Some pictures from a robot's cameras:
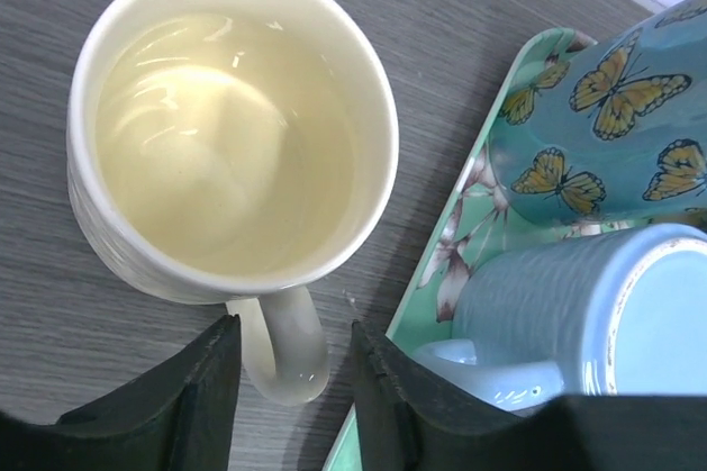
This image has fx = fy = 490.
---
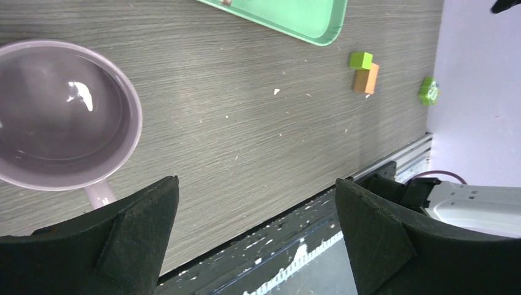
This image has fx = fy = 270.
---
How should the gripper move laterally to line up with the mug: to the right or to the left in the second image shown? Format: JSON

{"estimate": "left"}

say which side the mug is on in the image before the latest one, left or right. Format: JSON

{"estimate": "right"}

